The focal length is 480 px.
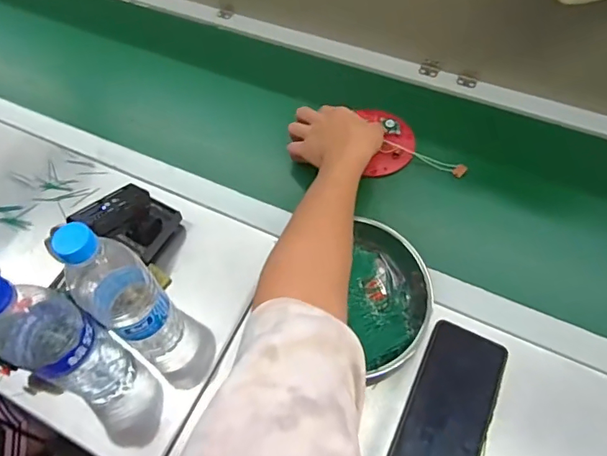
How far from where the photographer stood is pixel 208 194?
68.7 cm

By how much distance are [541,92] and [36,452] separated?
39.71 inches

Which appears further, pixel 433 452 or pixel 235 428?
pixel 433 452

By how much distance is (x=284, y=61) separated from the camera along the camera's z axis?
111.3cm

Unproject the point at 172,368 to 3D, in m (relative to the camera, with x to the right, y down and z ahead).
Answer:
(-0.153, 0.161, 0.573)

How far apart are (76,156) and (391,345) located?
51.6 cm

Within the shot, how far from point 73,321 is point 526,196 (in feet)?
2.398

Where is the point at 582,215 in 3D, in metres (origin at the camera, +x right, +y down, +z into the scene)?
(0.464, -0.023, 0.798)

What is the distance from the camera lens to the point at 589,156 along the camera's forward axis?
73.3 cm

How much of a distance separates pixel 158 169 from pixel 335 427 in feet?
1.656

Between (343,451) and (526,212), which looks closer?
(343,451)

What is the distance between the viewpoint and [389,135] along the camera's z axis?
0.687 m

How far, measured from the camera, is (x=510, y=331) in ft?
1.812

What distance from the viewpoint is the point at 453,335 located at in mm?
528

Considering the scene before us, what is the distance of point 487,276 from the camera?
973 millimetres

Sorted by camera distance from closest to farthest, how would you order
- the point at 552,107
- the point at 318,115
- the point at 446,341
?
the point at 446,341 < the point at 318,115 < the point at 552,107

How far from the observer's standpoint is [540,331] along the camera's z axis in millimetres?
547

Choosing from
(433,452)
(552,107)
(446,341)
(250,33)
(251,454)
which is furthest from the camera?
(250,33)

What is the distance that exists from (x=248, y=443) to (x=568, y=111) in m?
0.704

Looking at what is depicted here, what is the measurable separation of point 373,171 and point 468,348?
0.261 m

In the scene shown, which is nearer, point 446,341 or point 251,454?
point 251,454

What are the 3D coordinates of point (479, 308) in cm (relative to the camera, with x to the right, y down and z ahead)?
(20.3, 9.1, 56.2)

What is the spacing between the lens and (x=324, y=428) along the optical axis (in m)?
0.278
